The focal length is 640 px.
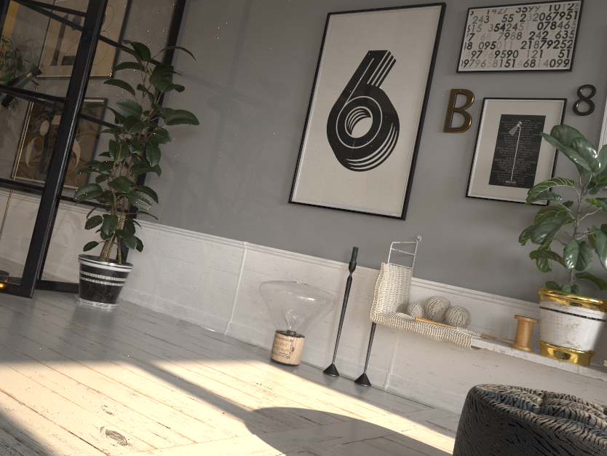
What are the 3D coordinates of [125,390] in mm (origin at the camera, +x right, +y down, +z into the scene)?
(-632, 576, 2316)

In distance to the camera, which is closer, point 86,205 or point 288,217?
point 288,217

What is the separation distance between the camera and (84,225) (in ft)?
15.0

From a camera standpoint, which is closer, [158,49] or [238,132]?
[238,132]

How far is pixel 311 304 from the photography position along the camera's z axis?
334 centimetres

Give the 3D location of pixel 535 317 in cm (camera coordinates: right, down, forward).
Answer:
(107, 41, 302)

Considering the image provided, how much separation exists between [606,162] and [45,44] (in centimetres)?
320

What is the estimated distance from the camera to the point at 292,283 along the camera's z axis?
3456 millimetres

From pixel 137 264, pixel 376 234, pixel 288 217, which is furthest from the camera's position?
pixel 137 264

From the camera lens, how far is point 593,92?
118 inches

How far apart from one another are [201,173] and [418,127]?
1.70m

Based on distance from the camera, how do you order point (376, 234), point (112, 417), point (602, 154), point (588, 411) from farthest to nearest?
point (376, 234) > point (602, 154) > point (112, 417) > point (588, 411)

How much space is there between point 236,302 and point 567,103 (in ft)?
7.44

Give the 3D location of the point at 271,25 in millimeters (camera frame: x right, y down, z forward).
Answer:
(-222, -1386, 4349)

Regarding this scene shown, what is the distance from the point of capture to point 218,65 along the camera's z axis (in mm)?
4602

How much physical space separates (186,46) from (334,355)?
2694 mm

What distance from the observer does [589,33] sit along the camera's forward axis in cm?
306

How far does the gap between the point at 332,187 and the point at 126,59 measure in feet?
6.40

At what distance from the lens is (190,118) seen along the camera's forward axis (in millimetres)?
4289

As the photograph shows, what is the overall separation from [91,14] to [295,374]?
8.19 ft

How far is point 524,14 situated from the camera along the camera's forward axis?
325 cm

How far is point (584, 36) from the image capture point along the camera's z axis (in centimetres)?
307

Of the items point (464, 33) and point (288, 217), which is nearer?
point (464, 33)
